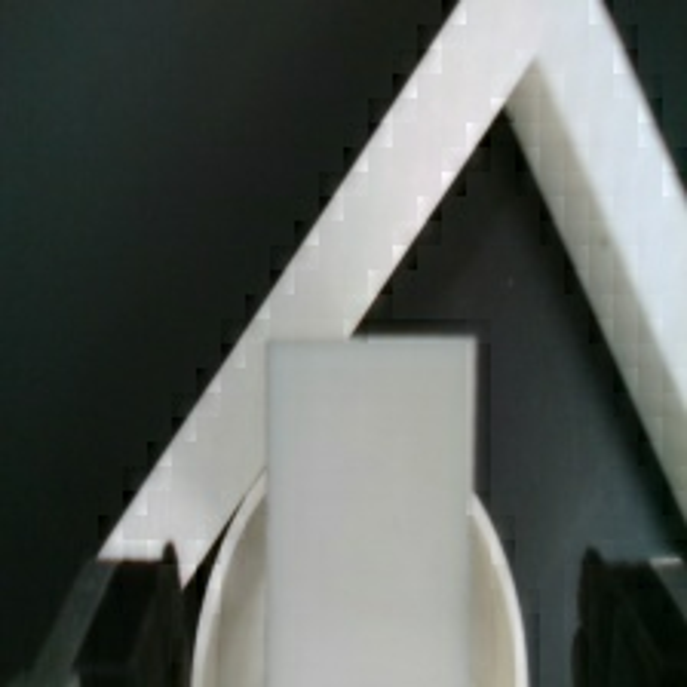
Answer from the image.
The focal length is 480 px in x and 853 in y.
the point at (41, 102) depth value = 162 mm
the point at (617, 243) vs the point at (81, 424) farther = The point at (81, 424)
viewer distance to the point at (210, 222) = 166 mm
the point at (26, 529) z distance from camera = 169 mm
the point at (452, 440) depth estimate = 95 mm
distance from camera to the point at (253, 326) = 137 mm
